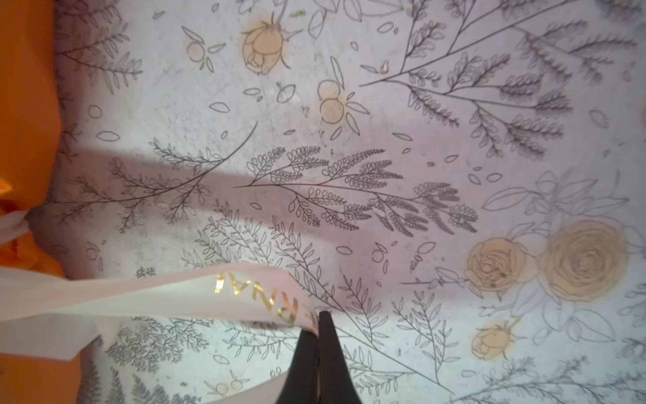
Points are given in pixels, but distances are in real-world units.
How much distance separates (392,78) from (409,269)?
8.4 cm

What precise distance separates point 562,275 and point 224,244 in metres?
0.17

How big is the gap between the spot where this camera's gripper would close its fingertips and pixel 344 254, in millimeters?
32

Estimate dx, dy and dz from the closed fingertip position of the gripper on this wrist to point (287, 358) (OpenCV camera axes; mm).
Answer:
(-16, 31, 28)

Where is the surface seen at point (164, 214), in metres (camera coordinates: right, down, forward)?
(-0.077, 0.008, 0.112)

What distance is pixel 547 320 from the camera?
0.11 metres

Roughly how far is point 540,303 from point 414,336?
6.3 centimetres

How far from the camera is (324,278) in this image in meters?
0.11

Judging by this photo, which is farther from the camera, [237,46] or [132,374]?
[132,374]

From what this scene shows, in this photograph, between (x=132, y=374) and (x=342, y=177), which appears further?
(x=132, y=374)

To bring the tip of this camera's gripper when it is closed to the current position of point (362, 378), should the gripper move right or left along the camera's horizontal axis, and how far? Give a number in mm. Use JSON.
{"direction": "right", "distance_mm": 24}

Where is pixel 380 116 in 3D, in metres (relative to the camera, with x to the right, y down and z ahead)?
(0.027, -0.033, 0.100)

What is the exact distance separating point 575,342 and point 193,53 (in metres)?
0.23

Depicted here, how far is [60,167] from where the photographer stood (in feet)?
0.36

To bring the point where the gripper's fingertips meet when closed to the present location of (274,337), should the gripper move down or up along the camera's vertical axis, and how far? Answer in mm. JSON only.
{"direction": "down", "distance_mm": 20}

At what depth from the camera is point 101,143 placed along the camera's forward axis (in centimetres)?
10.7

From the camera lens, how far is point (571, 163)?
100 mm

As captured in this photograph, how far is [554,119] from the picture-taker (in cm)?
9.8

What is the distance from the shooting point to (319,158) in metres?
0.10

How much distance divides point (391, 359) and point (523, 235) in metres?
0.09

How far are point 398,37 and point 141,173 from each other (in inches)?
5.12

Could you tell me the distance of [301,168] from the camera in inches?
4.15

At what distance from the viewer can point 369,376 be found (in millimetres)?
122

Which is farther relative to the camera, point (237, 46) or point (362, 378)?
point (362, 378)

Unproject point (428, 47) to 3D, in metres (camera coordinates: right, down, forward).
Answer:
(0.046, -0.059, 0.095)
